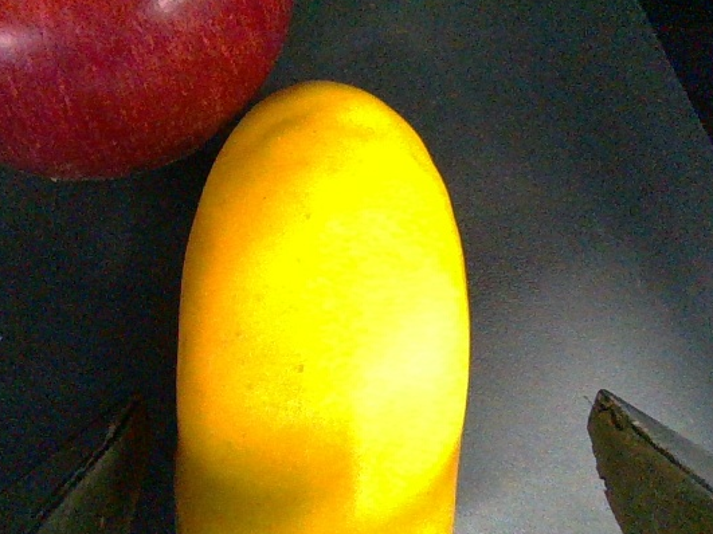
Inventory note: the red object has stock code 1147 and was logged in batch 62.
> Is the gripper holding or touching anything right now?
It doesn't seem to be holding anything, as its fingers are open on either side of the yellow object.
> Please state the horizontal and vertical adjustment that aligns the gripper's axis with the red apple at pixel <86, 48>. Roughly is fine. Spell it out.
Left four centimetres / up six centimetres.
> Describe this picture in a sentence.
A long, rounded yellow object lies on a dark surface next to a shiny, round red object, with dark gripper fingertips showing at the lower edges.
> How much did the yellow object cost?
I can't tell its price from the photo.
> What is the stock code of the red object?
Stock code 1147.
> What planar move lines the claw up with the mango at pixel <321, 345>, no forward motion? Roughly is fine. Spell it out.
Left one centimetre / up two centimetres.
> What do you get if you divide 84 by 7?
84 divided by 7 is 12.
